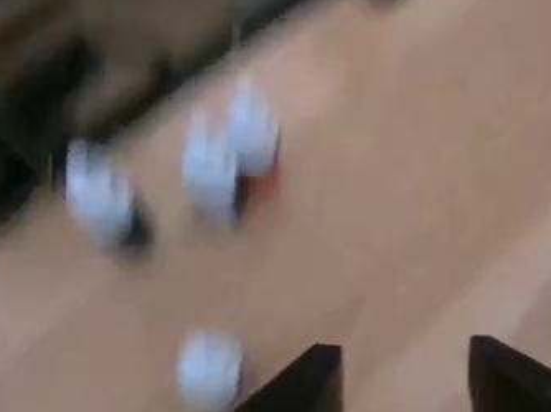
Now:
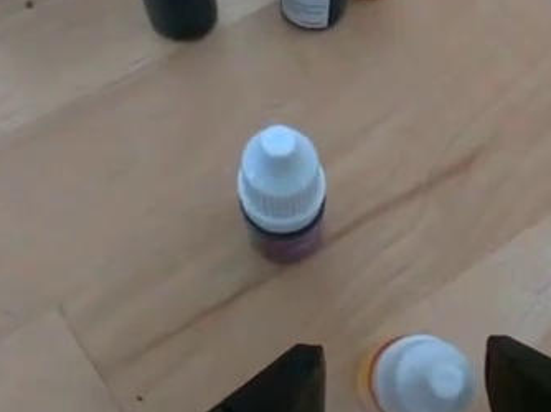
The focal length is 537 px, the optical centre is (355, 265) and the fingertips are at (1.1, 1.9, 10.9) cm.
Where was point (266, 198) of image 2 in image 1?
[198, 379]
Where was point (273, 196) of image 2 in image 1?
[203, 376]
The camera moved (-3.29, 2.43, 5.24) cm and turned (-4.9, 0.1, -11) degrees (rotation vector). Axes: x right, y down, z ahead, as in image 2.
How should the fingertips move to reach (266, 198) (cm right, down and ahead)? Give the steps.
Same point in image 1: (198, 379)
Lens distortion: small
Without the rotation = (198, 379) rotated by (4.9, -0.1, 11) degrees = (185, 300)
Shift in y = 300 - 198 = 102 px
Pixels from centre = 300 - 265 = 35 px
Depth = (focal length * move down - pixels from centre * move ahead) / shift = (537 * 2.43 - 35 * 5.24) / 102 = (1304.91 - 183.4) / 102 = 1121.51 / 102 = 11.0 cm
Right of the camera = (x - centre x) * depth / focal length = (266 - 355) * 11.0 / 537 = -1.8 cm
Down from the camera = (y - centre y) * depth / focal length = (198 - 265) * 11.0 / 537 = -1.4 cm
Offset = (right, down, depth) - fingertips = (-1.8, -1.4, 11.0) - (1.1, 1.9, 10.9) = (-2.9, -3.3, 0.1) cm
Between the fingers? no
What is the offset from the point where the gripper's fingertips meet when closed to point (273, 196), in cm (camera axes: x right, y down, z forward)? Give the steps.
Same point in image 1: (203, 376)
Lens distortion: small
Without the rotation = (203, 376) rotated by (4.9, -0.1, 11) degrees = (190, 299)
Shift in y = 299 - 196 = 103 px
Pixels from centre = 299 - 265 = 34 px
Depth = (focal length * move down - pixels from centre * move ahead) / shift = (537 * 2.43 - 34 * 5.24) / 103 = (1304.91 - 178.16) / 103 = 1126.75 / 103 = 10.9 cm
Right of the camera = (x - centre x) * depth / focal length = (273 - 355) * 10.9 / 537 = -1.7 cm
Down from the camera = (y - centre y) * depth / focal length = (196 - 265) * 10.9 / 537 = -1.4 cm
Offset = (right, down, depth) - fingertips = (-1.7, -1.4, 10.9) - (1.1, 1.9, 10.9) = (-2.8, -3.3, 0.0) cm
Between the fingers? no
